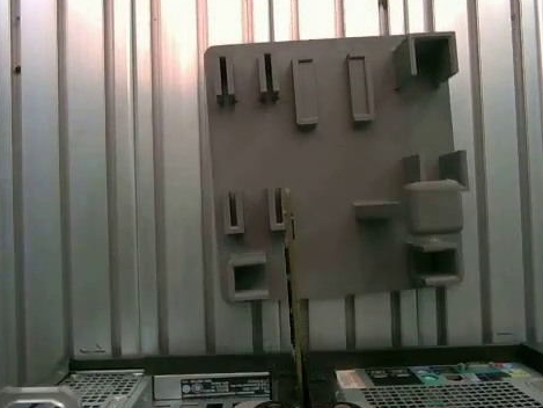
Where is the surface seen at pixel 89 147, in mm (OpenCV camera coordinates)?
(-154, -47, 387)

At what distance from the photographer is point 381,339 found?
1.285 ft

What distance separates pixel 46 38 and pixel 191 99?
0.441ft

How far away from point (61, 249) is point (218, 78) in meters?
0.194

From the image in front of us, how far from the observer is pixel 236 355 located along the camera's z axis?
372mm

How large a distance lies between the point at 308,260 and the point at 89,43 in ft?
0.862

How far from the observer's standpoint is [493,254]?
39.8 centimetres

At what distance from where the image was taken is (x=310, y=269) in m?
0.385

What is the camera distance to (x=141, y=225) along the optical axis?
38.7 cm

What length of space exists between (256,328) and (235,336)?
19 millimetres

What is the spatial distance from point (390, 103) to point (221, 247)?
0.617 ft

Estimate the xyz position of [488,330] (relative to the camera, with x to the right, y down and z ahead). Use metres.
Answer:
(0.188, 0.110, 0.395)

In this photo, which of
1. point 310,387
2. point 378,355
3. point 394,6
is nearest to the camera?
point 310,387

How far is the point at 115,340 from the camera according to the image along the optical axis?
0.385 meters

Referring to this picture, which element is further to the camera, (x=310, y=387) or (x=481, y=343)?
(x=481, y=343)

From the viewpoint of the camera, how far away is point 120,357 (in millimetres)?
380

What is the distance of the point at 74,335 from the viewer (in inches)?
15.01

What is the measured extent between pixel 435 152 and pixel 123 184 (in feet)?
0.876

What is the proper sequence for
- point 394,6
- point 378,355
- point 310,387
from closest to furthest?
1. point 310,387
2. point 378,355
3. point 394,6

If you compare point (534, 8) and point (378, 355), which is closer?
point (378, 355)

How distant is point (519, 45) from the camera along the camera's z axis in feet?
1.344

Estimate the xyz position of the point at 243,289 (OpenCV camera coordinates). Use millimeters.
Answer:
(-22, 66, 358)
